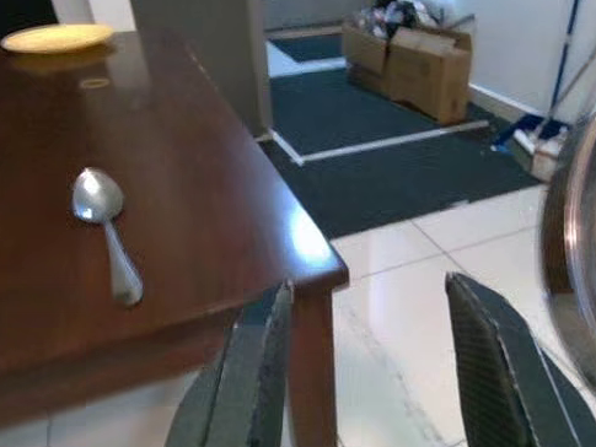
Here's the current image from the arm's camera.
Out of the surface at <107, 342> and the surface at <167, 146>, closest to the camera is the surface at <107, 342>.
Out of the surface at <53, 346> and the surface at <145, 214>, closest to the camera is the surface at <53, 346>.
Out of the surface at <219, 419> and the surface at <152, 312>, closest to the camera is the surface at <219, 419>.
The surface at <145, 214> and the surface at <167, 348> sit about 0.139 metres from each other.
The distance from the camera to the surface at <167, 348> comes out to 0.326 metres.
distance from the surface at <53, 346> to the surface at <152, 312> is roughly 0.059 metres
